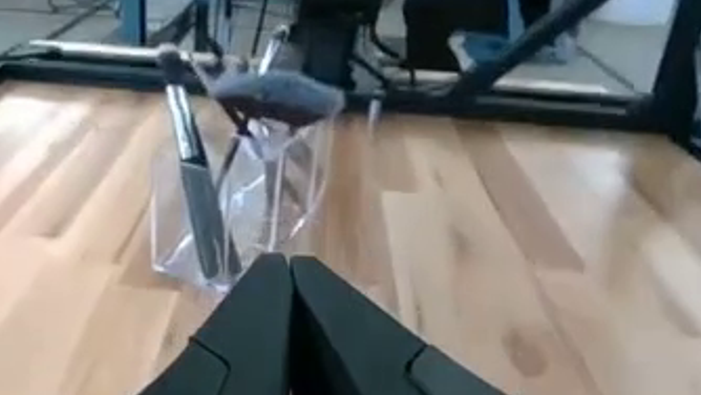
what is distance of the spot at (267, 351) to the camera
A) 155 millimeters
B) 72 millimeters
B
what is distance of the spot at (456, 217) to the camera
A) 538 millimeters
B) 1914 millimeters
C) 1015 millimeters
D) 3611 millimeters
A
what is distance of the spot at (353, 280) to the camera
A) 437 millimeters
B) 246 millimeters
A
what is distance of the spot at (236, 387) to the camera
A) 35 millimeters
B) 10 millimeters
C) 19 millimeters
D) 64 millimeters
D
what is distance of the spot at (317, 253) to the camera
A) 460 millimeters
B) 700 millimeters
A
